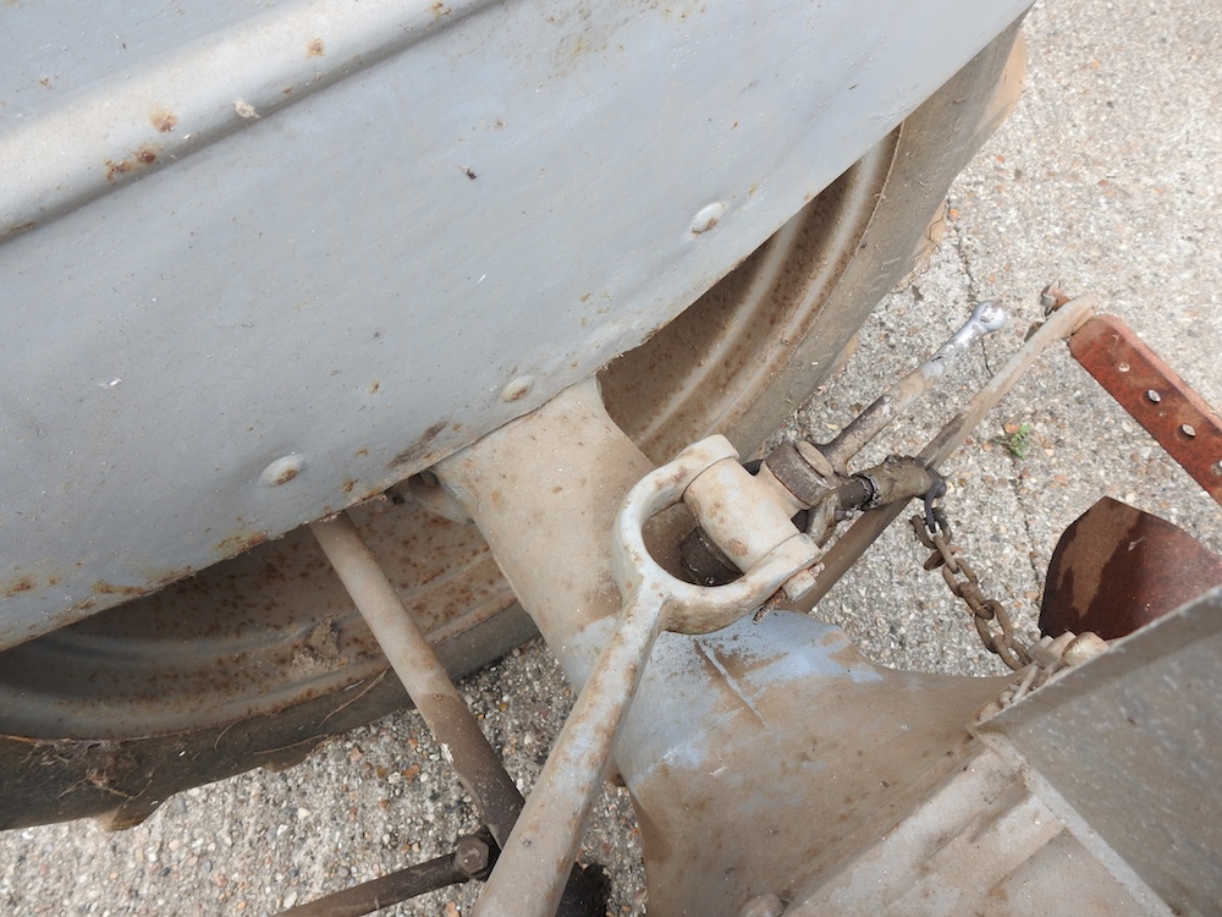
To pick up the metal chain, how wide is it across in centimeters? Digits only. 2.1
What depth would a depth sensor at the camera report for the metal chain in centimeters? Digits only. 94.1
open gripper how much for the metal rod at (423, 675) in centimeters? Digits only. 2.8
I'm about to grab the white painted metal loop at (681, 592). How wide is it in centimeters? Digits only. 10.0
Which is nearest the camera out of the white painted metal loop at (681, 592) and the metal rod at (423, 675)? white painted metal loop
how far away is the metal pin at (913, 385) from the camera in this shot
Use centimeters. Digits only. 87.9
